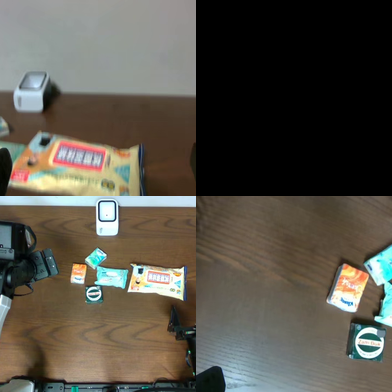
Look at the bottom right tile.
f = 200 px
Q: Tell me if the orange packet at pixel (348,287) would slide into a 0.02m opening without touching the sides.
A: Nope
